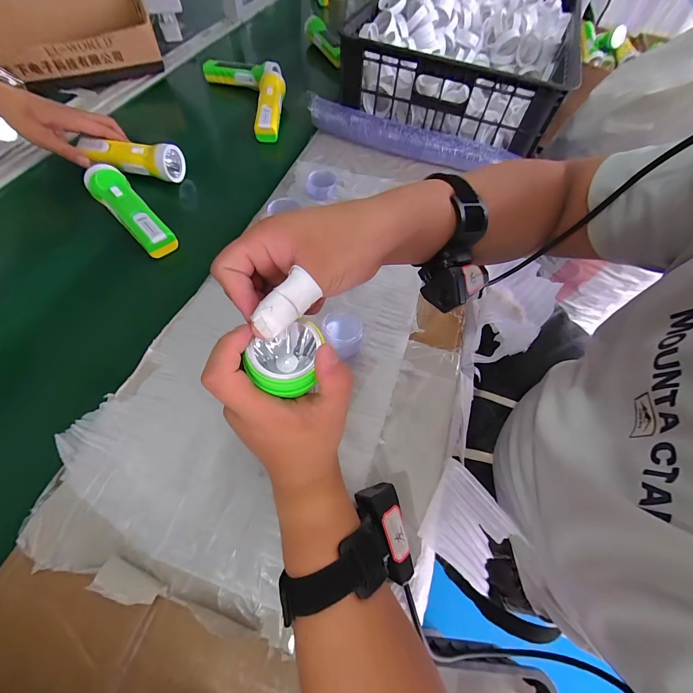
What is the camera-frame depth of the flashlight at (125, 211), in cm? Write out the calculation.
Opposite edges: (90, 167), (172, 252)
Physical size across the view ≈ 16.7 cm
Size in pixels = √((172 - 90)² + (252 - 167)²) = 118 px
Focal length ≈ 320 px
Distance = focal length × physical size / size in pixels = 320 × 16.7 / 118 = 45.3 cm
